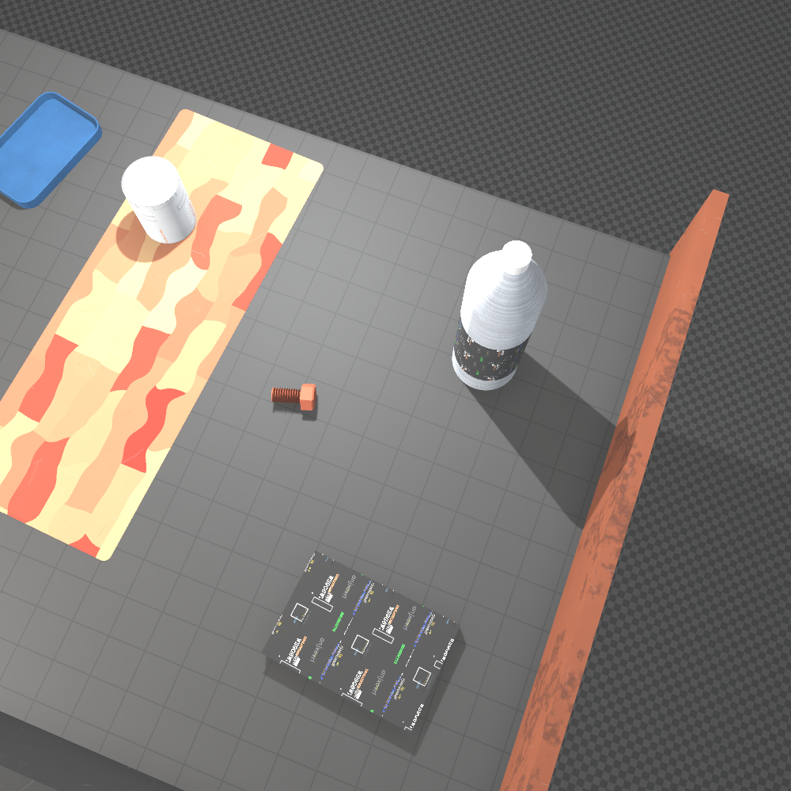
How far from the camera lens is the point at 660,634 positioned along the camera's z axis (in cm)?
187.1

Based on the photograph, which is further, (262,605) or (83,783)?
(262,605)

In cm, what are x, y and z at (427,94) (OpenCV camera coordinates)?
(8.5, -79.7, 227.6)

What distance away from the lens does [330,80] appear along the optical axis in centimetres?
228.8

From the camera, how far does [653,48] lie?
232.0 cm

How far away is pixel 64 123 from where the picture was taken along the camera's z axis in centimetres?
125.3

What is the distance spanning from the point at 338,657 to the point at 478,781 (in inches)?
8.48

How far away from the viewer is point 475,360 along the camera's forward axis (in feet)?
3.418

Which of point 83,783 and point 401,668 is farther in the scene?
point 401,668

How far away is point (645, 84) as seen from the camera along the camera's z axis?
2287 mm

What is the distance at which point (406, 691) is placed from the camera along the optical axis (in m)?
1.005

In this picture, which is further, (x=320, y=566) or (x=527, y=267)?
(x=320, y=566)

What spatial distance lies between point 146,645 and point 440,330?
546 millimetres

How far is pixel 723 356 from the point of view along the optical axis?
2.061 meters

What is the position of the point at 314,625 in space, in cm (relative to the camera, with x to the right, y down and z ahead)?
(-9.7, 27.5, 102.7)

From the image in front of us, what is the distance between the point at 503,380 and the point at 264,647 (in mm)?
444

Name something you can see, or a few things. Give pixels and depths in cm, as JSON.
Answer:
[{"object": "tray", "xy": [44, 148], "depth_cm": 124.0}, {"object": "can", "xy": [159, 199], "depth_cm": 109.6}]
